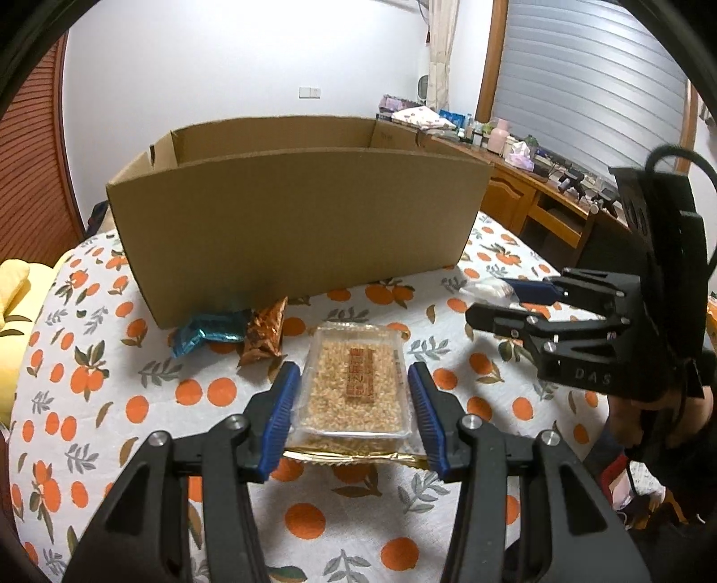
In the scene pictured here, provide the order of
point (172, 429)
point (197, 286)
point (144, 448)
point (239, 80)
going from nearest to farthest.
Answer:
point (144, 448)
point (172, 429)
point (197, 286)
point (239, 80)

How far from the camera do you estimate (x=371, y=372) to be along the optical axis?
130mm

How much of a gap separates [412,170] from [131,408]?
261 millimetres

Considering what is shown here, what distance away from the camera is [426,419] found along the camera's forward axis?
0.285 ft

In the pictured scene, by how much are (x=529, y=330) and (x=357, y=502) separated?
0.134 m

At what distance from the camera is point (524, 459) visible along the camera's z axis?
0.062 meters

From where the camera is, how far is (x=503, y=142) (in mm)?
1338

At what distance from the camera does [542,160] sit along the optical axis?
1.256m

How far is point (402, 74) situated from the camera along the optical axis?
1784mm

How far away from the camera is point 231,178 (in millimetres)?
134

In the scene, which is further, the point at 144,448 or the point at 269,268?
the point at 269,268

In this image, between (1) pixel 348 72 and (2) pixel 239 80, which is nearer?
(2) pixel 239 80

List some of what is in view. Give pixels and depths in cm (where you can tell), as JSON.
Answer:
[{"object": "orange packet", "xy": [264, 334], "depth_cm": 17.2}, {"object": "clear-wrapped grain bar", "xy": [353, 389]}, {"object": "open cardboard box", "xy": [295, 224], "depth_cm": 17.6}, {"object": "blue packet", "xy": [211, 329], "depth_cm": 16.7}, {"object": "yellow cushion", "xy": [14, 291]}]

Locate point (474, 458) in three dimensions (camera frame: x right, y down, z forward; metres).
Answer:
(0.032, 0.044, 0.062)

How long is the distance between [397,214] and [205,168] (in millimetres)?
145

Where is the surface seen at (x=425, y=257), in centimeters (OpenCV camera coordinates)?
(6.7, -4.0, 26.4)

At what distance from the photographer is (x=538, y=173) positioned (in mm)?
1217

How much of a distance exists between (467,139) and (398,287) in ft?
5.953
